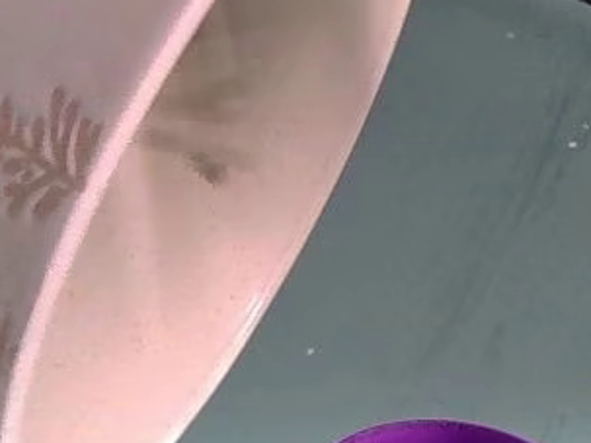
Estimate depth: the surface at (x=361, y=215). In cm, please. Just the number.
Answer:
77.7
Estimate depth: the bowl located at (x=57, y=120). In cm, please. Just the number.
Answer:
7.6
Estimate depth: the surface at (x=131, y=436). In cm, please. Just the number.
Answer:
16.0
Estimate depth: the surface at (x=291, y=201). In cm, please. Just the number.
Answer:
19.9
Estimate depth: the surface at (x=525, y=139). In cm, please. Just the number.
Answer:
79.5
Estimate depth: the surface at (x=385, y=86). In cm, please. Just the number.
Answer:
82.1
